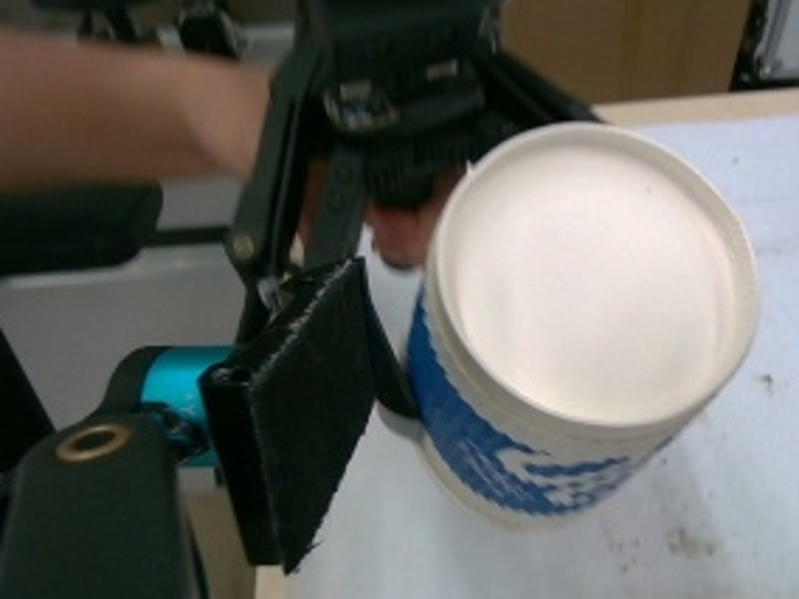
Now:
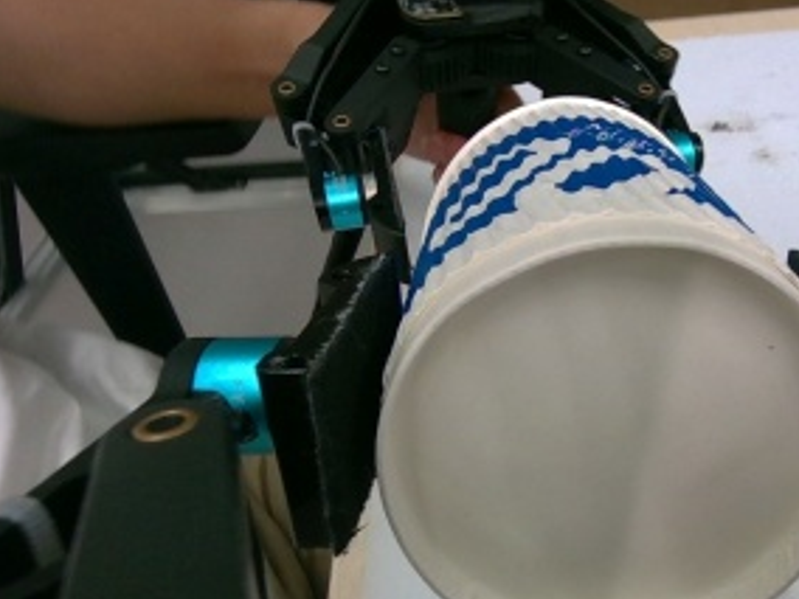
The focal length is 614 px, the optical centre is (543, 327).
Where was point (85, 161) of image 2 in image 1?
out of view
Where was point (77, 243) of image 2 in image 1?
out of view
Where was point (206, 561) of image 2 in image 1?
on the gripper
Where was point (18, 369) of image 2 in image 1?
out of view
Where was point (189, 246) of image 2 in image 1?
[67, 322]
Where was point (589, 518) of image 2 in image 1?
out of view
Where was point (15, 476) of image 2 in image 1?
out of view
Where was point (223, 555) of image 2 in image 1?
on the gripper
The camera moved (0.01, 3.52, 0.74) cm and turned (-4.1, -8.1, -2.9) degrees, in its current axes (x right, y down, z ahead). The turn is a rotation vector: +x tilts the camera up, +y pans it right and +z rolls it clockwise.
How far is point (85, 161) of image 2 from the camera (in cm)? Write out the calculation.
Match in image 1: out of view, so can't triangulate
Depth by eye ≈ 37.4 cm
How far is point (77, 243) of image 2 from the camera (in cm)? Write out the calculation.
Match in image 1: out of view, so can't triangulate
Depth by eye ≈ 43.6 cm
